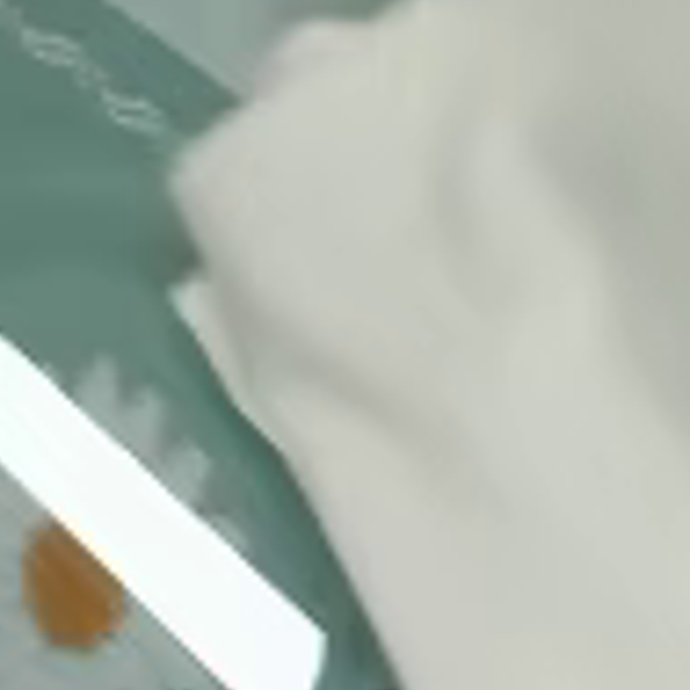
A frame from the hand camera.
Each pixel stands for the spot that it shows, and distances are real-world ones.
The Euclidean distance from the point at <199, 475> to the point at <345, 417> measures 59 mm.
From the point at <18, 541> to the point at <366, 177> it is 162 mm.
A straight line from the point at <207, 483> to the point at <54, 170> would be 98 mm long.
Out of the point at <54, 170> and the point at <345, 417>, closest to the camera is the point at <345, 417>.
